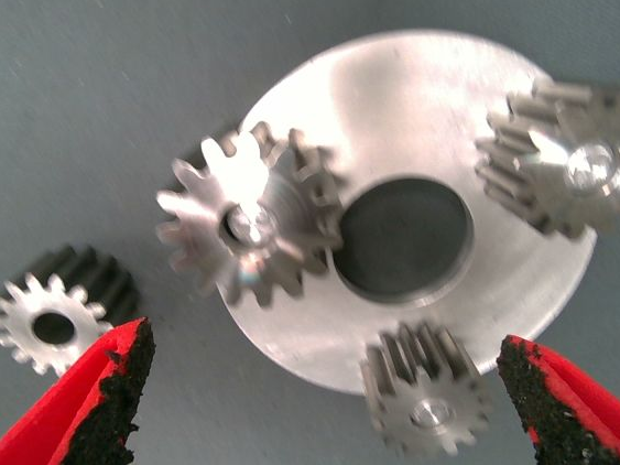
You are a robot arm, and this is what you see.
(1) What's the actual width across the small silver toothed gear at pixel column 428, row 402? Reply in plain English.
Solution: The real width of the small silver toothed gear at pixel column 428, row 402 is roughly 4.0 cm.
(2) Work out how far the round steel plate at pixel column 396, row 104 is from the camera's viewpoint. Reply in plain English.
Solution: From the lens, the round steel plate at pixel column 396, row 104 is about 13.6 cm away.
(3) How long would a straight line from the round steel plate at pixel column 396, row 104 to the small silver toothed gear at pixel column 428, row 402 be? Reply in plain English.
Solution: distance from the round steel plate at pixel column 396, row 104 to the small silver toothed gear at pixel column 428, row 402 is roughly 10.2 cm
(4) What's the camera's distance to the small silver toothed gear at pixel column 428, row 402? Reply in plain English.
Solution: Looking through the camera, the small silver toothed gear at pixel column 428, row 402 is about 14.9 cm away.
